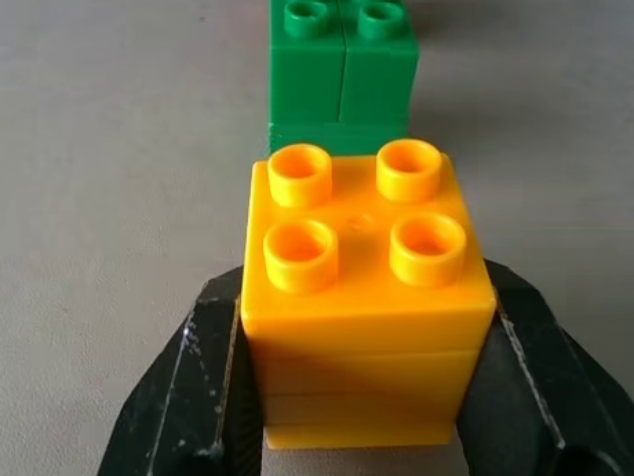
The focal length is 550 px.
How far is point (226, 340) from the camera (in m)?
0.068
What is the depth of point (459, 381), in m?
0.077
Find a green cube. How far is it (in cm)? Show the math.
Position in the image: (306, 24)
Opposite edges: (270, 45), (343, 45)
Size in the image = 343 − 270 = 73 px
Real size ≈ 1.5 cm
Depth = focal length × real size / size in the image = 550 × 1.5 / 73 = 11.3 cm
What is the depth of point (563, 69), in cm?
17.7
